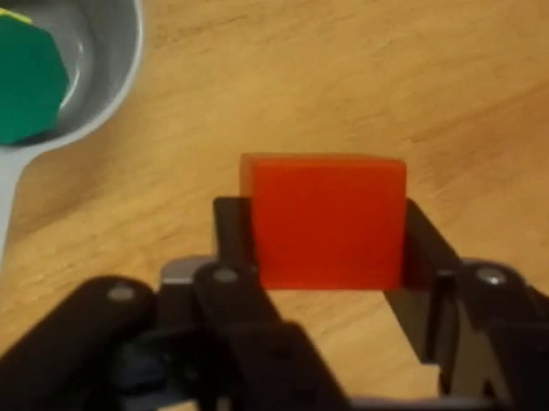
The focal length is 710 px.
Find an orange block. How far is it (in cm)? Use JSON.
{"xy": [325, 196], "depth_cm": 16.0}
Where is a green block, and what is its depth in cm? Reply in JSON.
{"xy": [1, 69], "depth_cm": 21.3}
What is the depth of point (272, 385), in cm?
9.1
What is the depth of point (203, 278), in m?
0.126
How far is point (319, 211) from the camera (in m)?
0.160
